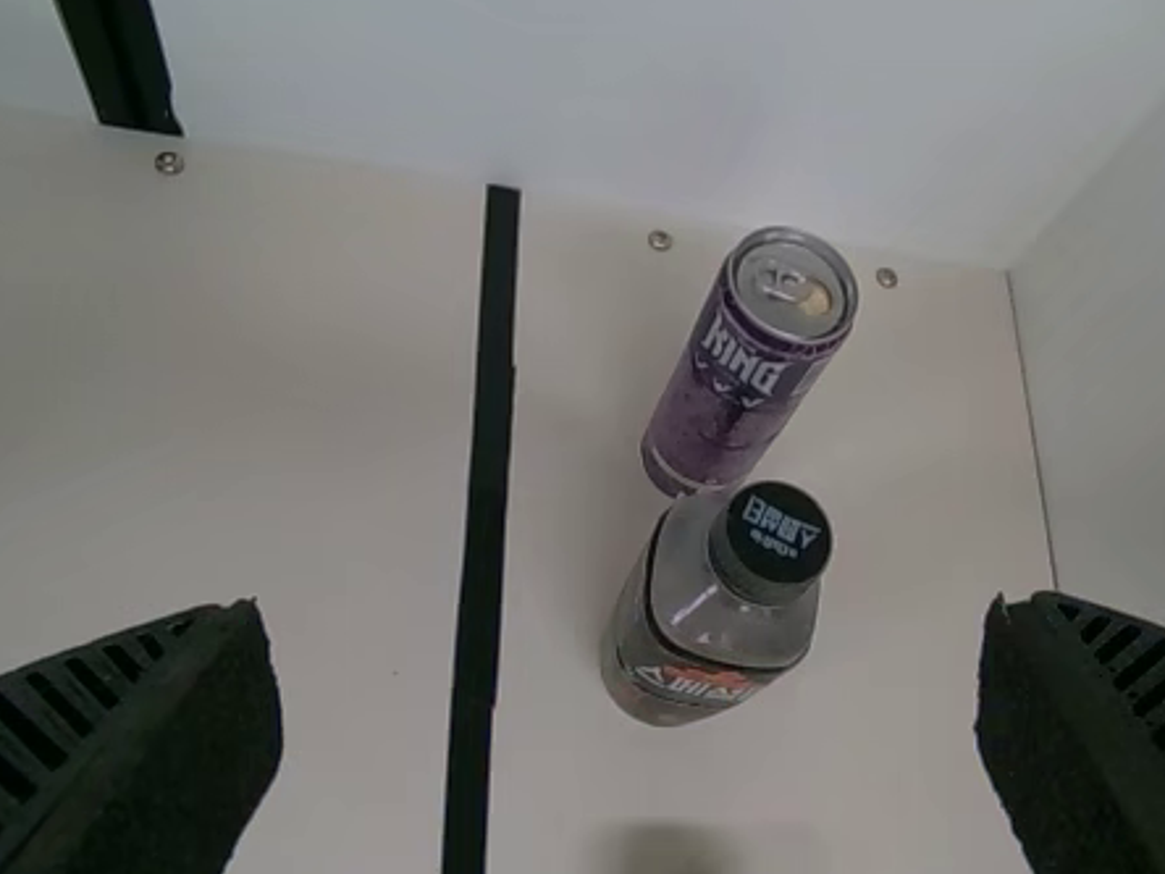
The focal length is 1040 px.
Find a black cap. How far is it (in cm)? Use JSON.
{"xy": [772, 541], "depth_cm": 34.7}
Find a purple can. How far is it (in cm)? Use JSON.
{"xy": [780, 311], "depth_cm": 40.1}
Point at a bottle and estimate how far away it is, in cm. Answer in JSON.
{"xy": [715, 615], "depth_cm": 36.6}
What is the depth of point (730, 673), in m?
0.386
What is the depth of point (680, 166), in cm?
56.2
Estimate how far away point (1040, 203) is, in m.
0.595
